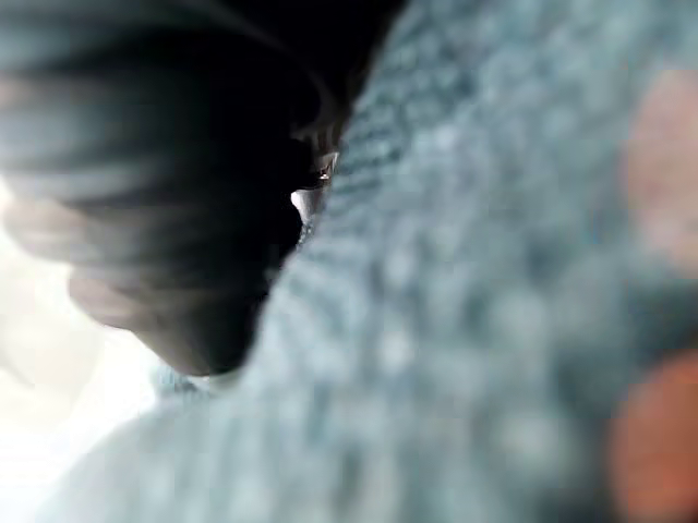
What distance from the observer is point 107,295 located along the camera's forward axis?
62mm

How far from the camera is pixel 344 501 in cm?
2.5

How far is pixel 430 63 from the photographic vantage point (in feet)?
0.135

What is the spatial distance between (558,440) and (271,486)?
0.102 ft

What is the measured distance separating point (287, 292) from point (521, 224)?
0.083 ft

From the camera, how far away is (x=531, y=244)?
0.094ft

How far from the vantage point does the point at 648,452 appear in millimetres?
34

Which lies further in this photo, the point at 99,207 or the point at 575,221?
the point at 99,207

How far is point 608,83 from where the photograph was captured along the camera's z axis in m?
0.045

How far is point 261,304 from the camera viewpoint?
7.1 centimetres

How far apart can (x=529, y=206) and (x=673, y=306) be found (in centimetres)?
1.3

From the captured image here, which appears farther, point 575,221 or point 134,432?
point 134,432

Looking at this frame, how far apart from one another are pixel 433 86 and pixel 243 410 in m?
0.042

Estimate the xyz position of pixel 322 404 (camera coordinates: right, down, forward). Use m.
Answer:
(-0.002, 0.011, 0.029)

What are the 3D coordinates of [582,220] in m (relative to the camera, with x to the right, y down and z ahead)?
(0.020, -0.005, 0.027)

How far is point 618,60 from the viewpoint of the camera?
44 millimetres

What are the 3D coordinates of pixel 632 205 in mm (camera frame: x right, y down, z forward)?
(25, -6, 28)

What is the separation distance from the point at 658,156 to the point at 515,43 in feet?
0.078

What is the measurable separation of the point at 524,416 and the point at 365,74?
0.055 m

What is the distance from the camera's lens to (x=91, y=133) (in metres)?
0.043
